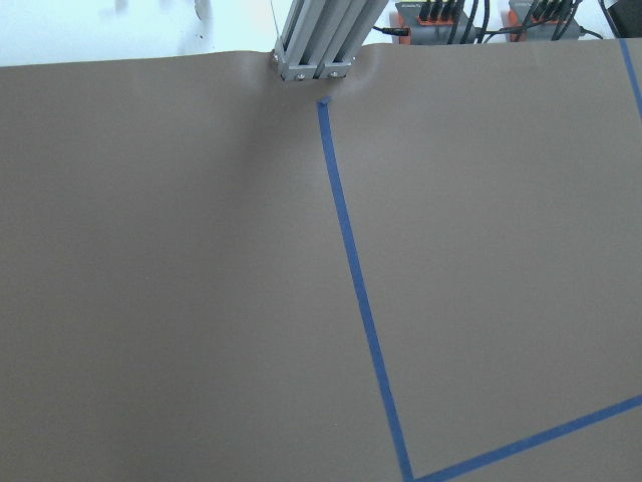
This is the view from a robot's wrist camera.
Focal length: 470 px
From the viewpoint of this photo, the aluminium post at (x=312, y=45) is 38 cm away.
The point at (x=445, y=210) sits 45 cm from the camera.
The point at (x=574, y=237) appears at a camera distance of 49 cm.
